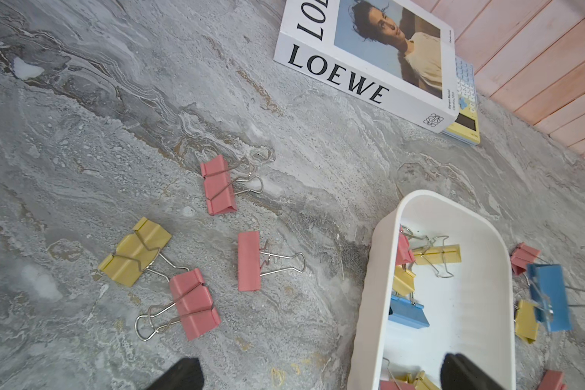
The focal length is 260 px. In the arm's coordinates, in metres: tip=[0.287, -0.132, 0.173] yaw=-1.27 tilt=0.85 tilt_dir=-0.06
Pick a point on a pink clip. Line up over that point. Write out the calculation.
Pink clip: pixel (552, 389)
Going straight down, the gripper lands at: (256, 331)
Offset right in the image ≈ 0.390 m
Offset up in the image ≈ -0.077 m
Image right, in the arm's axes = (cos(yaw), sin(yaw)) = (cos(-1.27), sin(-1.27)) = (0.296, -0.955)
Image up, in the arm's axes = (-sin(yaw), cos(yaw)) = (0.955, 0.296)
Move = offset right × image right + offset up × image up = 0.390 × (0.296, -0.955) + (-0.077) × (0.955, 0.296) = (0.042, -0.395) m
New position = tip + move = (0.287, -0.132) + (0.042, -0.395) = (0.329, -0.527) m
Length of the move = √(0.042² + (-0.395)²) = 0.397 m
Lined up already (within 0.02 m)? 0.397 ≥ 0.02, so no
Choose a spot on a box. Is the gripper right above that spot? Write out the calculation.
Box: pixel (359, 38)
Going straight down, the gripper lands at: (256, 331)
Offset right in the image ≈ 0.099 m
Offset up in the image ≈ 0.334 m
Image right, in the arm's axes = (cos(yaw), sin(yaw)) = (cos(-1.27), sin(-1.27)) = (0.296, -0.955)
Image up, in the arm's axes = (-sin(yaw), cos(yaw)) = (0.955, 0.296)
Move = offset right × image right + offset up × image up = 0.099 × (0.296, -0.955) + 0.334 × (0.955, 0.296) = (0.348, 0.004) m
New position = tip + move = (0.287, -0.132) + (0.348, 0.004) = (0.635, -0.128) m
Length of the move = √(0.348² + 0.004²) = 0.348 m
Lined up (within 0.02 m)? 0.348 ≥ 0.02, so no
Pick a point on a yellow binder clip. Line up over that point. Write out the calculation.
Yellow binder clip: pixel (526, 324)
Going straight down, the gripper lands at: (256, 331)
Offset right in the image ≈ 0.364 m
Offset up in the image ≈ -0.001 m
Image right, in the arm's axes = (cos(yaw), sin(yaw)) = (cos(-1.27), sin(-1.27)) = (0.296, -0.955)
Image up, in the arm's axes = (-sin(yaw), cos(yaw)) = (0.955, 0.296)
Move = offset right × image right + offset up × image up = 0.364 × (0.296, -0.955) + (-0.001) × (0.955, 0.296) = (0.107, -0.348) m
New position = tip + move = (0.287, -0.132) + (0.107, -0.348) = (0.394, -0.480) m
Length of the move = √(0.107² + (-0.348)²) = 0.364 m
Lined up already (within 0.02 m)? 0.364 ≥ 0.02, so no
